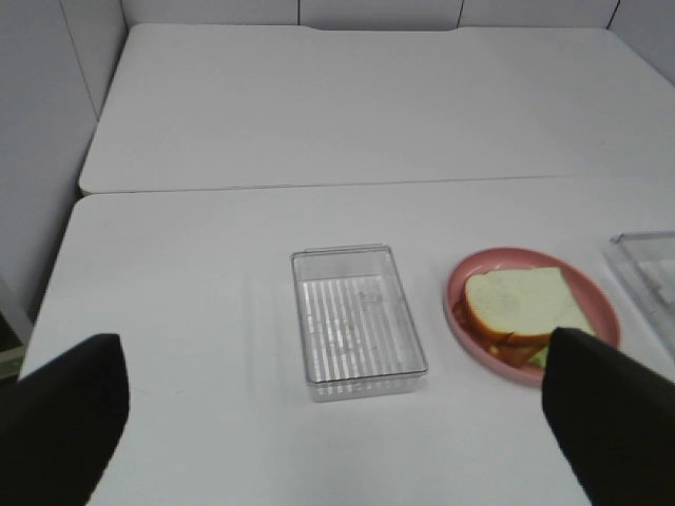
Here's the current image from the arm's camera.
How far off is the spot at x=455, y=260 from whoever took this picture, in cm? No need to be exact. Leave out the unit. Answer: 74
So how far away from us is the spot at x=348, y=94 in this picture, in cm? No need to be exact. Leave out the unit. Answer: 104
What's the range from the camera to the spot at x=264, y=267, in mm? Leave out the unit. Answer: 708
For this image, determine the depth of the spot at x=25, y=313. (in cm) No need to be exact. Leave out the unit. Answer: 64
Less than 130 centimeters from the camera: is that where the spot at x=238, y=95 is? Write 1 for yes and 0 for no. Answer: 1
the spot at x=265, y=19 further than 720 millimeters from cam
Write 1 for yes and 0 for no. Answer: 1
